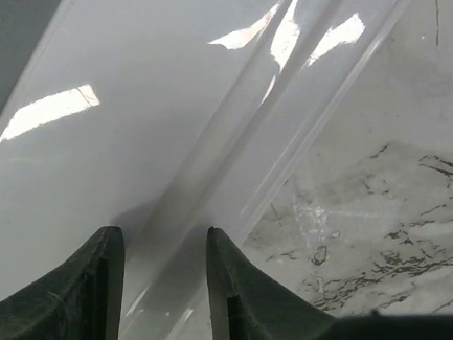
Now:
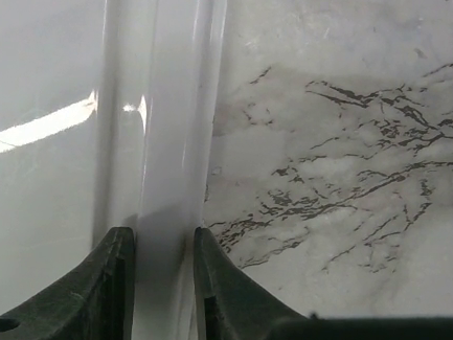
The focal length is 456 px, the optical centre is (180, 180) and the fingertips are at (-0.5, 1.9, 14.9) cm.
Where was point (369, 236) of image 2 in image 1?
out of view
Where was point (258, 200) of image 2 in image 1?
[372, 260]
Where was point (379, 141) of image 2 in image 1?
out of view
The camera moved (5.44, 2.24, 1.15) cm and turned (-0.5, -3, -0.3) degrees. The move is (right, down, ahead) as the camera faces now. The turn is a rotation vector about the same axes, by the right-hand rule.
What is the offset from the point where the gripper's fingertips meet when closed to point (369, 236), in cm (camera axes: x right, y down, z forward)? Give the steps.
Match in image 1: out of view, so can't triangulate
Depth by eye ~ 15.6 cm
Right of the camera = (x - centre x) * depth / focal length = (369 - 180) * 15.6 / 456 = 6.5 cm
Down from the camera = (y - centre y) * depth / focal length = (236 - 180) * 15.6 / 456 = 1.9 cm
From the fingertips = (right, down, depth) - fingertips = (6.5, 1.9, 15.6) - (-0.5, 1.9, 14.9) = (7.0, 0.0, 0.7) cm
Between the fingers? no
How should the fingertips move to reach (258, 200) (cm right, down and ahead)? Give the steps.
Match in image 1: (372, 260)
Lens distortion: small
Corrected for the turn = (372, 260) rotated by (0.5, 3, 0.3) degrees = (400, 259)
Parallax in x = 400 - 258 = 142 px
Pixels from centre = 400 - 180 = 220 px
Depth = (focal length * move right - pixels from centre * move ahead) / parallax = (456 * 5.44 - 220 * 1.15) / 142 = (2480.64 - 253) / 142 = 2227.64 / 142 = 15.7 cm
Right of the camera = (x - centre x) * depth / focal length = (258 - 180) * 15.7 / 456 = 2.7 cm
Down from the camera = (y - centre y) * depth / focal length = (200 - 180) * 15.7 / 456 = 0.7 cm
From the fingertips = (right, down, depth) - fingertips = (2.7, 0.7, 15.7) - (-0.5, 1.9, 14.9) = (3.2, -1.2, 0.8) cm
Between the fingers? maybe
